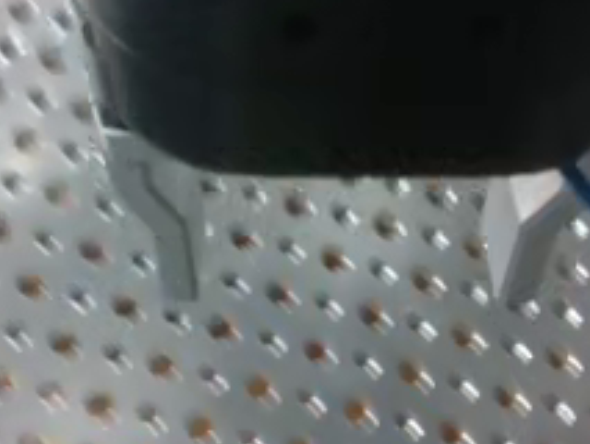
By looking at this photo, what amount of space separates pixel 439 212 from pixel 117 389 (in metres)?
0.111

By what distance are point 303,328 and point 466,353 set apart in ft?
0.160

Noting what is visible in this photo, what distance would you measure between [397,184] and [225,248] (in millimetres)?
58

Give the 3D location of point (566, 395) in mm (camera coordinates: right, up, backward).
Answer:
(79, -51, -247)

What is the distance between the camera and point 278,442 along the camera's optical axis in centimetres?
23.4

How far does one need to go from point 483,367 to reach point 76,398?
0.385 feet

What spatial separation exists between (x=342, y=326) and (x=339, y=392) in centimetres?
2.0

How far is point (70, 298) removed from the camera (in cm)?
24.3

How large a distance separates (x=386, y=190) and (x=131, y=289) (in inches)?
3.32

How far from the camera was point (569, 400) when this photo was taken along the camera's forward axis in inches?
9.69

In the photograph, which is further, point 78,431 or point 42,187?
point 42,187

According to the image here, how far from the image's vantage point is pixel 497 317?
253 millimetres

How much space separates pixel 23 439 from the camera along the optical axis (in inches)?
8.99

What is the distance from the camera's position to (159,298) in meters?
0.245

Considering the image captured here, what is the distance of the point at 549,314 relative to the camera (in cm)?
25.4

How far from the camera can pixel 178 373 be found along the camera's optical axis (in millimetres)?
238

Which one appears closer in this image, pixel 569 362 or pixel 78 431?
pixel 78 431

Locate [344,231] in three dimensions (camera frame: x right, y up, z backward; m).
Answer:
(0.015, -0.003, -0.258)

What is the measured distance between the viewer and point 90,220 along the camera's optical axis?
0.251 m

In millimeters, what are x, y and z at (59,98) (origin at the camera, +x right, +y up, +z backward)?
(-74, 39, -263)
